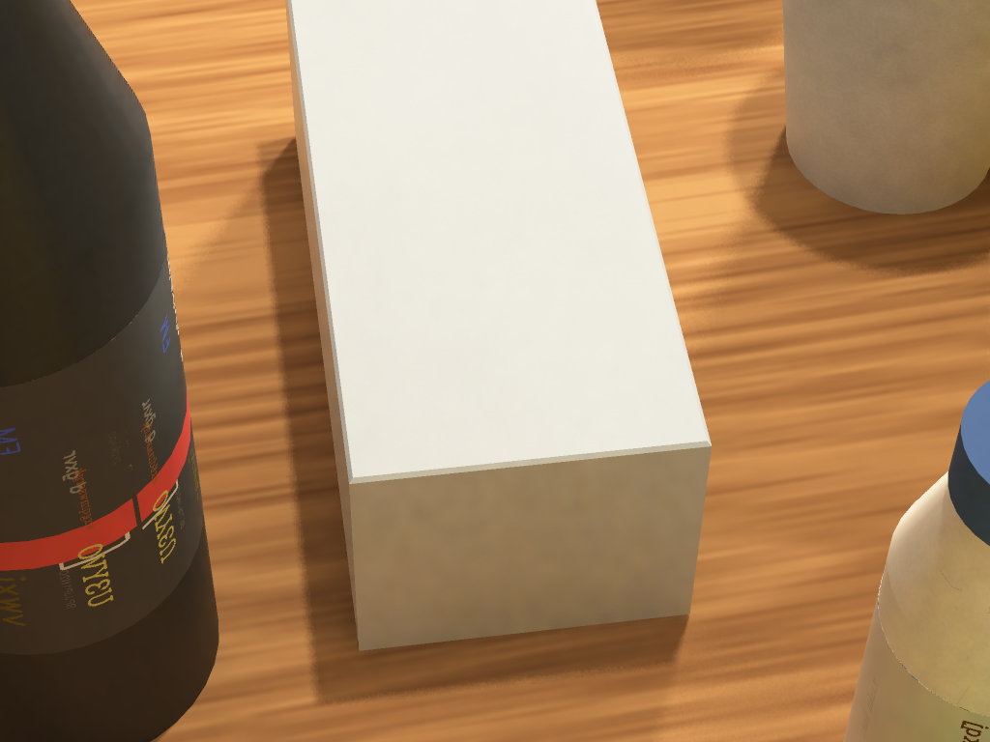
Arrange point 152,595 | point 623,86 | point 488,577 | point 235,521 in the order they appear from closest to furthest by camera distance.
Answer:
1. point 152,595
2. point 488,577
3. point 235,521
4. point 623,86

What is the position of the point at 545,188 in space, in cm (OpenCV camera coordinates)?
(1.1, -3.8, 48.2)

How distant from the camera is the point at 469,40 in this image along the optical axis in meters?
0.512

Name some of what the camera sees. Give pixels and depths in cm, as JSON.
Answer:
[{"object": "box", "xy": [492, 322], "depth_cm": 45.7}]

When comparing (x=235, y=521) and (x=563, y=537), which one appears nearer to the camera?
(x=563, y=537)

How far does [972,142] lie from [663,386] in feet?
0.444

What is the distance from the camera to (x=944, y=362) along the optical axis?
0.528 m

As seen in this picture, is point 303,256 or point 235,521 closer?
point 235,521

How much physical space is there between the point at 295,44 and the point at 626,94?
0.107 m

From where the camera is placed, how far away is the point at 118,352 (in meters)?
0.379

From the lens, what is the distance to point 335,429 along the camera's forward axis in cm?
48.0

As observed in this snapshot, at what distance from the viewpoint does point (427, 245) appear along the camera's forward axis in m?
0.471

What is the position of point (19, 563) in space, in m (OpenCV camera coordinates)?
(-0.083, 0.034, 0.404)

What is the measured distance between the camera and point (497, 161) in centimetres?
48.7

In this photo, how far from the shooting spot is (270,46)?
1.955 feet

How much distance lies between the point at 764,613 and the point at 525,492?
70 millimetres

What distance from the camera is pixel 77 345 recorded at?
37.0 cm

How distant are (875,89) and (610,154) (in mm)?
73
